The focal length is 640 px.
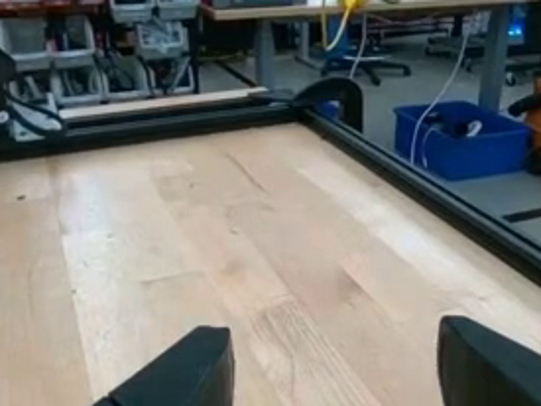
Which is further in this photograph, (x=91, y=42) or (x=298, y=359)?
(x=91, y=42)

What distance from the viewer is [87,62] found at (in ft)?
8.596

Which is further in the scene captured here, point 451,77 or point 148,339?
point 451,77

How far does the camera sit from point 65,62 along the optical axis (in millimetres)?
2598

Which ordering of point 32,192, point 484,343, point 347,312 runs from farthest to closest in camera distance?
1. point 32,192
2. point 347,312
3. point 484,343

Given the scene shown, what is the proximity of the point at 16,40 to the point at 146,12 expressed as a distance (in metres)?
0.547

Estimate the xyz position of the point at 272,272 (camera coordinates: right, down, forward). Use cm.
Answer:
(0.1, 5.2, 46.3)

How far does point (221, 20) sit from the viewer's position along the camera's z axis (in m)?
2.487

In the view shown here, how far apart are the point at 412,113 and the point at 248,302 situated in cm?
301.0

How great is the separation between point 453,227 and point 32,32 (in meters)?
2.393

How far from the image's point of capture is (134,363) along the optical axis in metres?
0.369

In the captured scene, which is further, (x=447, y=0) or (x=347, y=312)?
(x=447, y=0)

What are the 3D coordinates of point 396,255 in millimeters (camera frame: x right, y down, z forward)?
(96, 40, 482)

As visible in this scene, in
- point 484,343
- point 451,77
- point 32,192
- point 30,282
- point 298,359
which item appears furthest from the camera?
point 451,77

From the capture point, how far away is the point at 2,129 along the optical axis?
2.324 feet

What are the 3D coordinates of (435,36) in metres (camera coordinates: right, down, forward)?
(1.391, -1.396, 5.381)

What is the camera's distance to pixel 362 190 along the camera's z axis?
599mm

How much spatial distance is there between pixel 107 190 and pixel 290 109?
0.914ft

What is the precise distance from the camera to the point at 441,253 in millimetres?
483

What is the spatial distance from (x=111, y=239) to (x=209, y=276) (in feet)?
0.361

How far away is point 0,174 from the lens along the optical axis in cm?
67.5

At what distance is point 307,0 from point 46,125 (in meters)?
2.109

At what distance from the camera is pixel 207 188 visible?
0.617 metres
